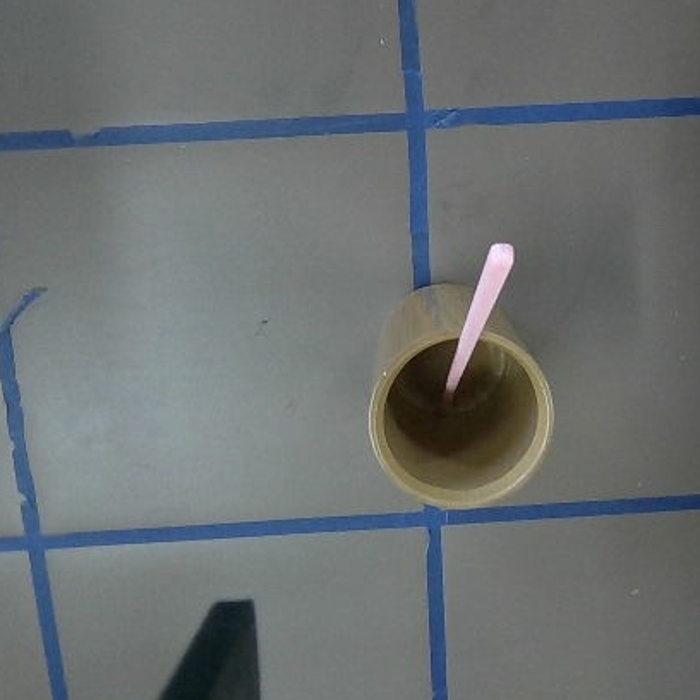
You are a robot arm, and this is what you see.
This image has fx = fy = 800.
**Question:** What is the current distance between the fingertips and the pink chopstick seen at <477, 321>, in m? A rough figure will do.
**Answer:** 0.16 m.

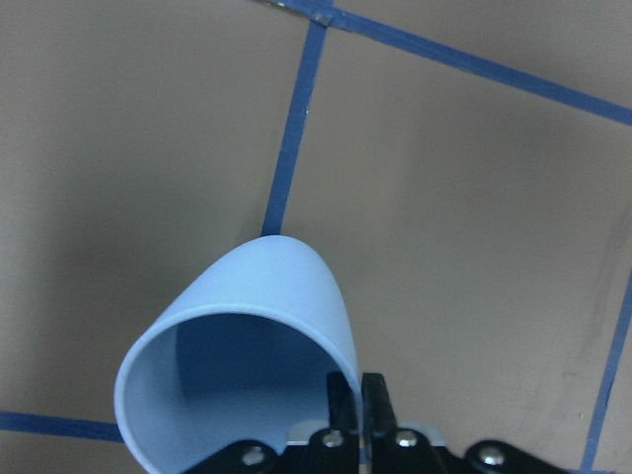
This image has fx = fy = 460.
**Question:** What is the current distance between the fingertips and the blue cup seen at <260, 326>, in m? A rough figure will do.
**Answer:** 0.09 m.

